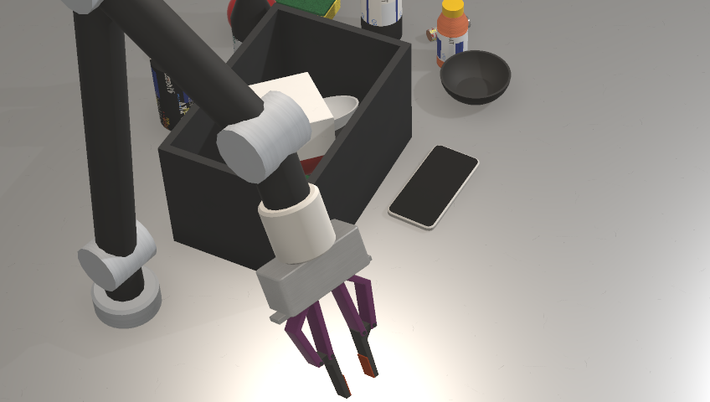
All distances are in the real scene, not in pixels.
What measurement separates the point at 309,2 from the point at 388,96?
0.348 meters

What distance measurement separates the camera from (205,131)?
6.379 feet

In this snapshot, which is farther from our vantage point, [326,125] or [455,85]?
[455,85]

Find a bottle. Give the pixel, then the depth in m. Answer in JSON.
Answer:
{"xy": [451, 31], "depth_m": 2.136}

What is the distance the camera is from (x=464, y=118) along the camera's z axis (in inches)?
83.61

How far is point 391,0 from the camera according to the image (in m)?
2.170

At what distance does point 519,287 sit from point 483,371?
5.44 inches

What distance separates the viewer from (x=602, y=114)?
2.121 metres

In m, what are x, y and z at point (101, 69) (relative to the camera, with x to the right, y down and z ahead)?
(-0.256, -0.133, 1.554)

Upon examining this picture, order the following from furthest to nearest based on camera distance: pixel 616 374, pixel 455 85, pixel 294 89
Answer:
pixel 455 85
pixel 294 89
pixel 616 374

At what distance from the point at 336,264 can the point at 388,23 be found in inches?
27.91

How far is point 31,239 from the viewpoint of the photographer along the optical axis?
1995 mm

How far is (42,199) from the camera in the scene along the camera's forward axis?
6.702 feet

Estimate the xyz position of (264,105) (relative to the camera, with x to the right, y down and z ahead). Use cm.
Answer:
(-8.8, -9.3, 149.8)

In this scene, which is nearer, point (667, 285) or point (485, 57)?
point (667, 285)

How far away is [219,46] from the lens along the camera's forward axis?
224.1 centimetres

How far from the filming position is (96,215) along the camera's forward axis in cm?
175.8

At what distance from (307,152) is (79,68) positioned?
1.393ft
